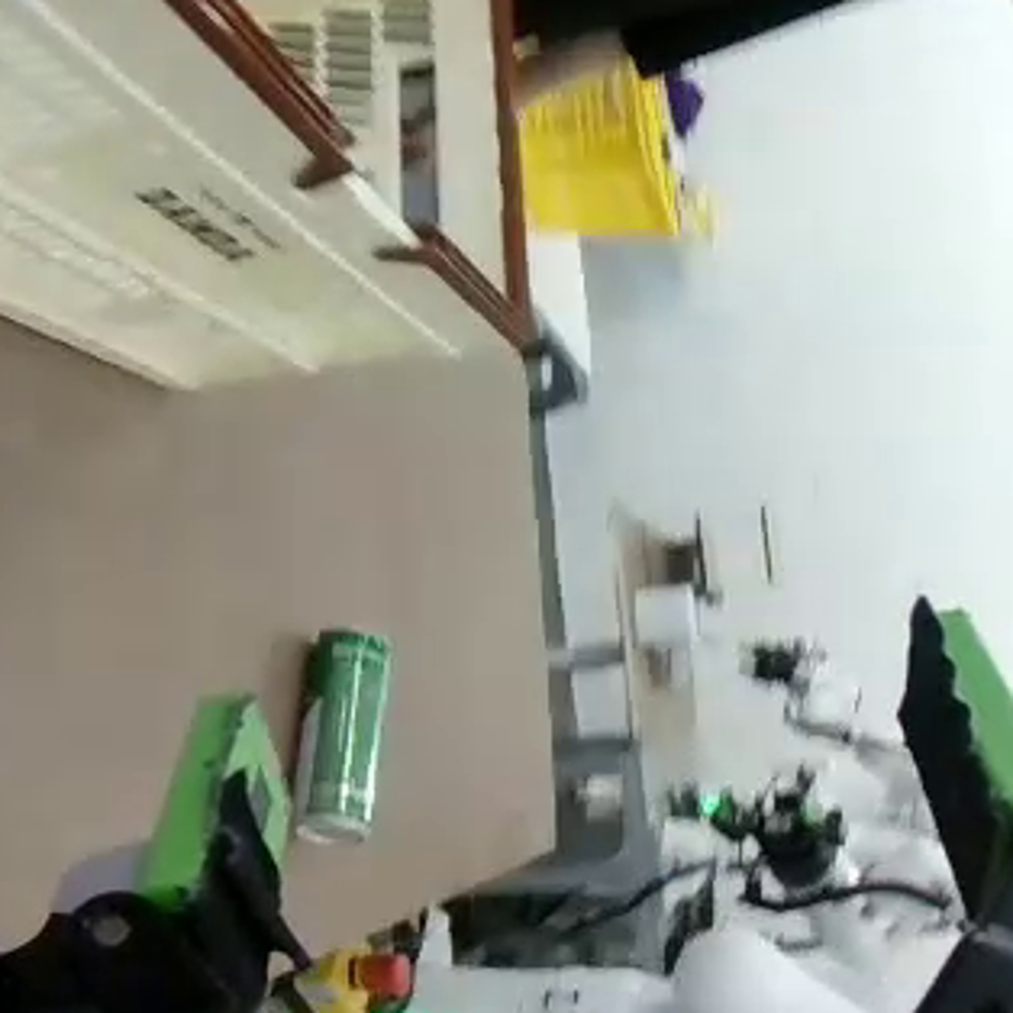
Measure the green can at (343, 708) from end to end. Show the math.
Actual size ≈ 13.4 cm
Endpoints: (332, 839), (350, 633)
Size in the image = √((350 - 332)² + (839 - 633)²) = 207 px
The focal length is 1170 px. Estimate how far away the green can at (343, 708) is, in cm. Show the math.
Depth = focal length × actual size / size in the image = 1170 × 13.4 / 207 = 75.7 cm
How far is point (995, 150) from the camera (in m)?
4.629
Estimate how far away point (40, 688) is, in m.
0.481
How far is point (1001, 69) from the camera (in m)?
4.672
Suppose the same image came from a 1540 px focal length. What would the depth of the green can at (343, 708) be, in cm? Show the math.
Depth = focal length × actual size / size in the image = 1540 × 13.4 / 207 = 99.7 cm
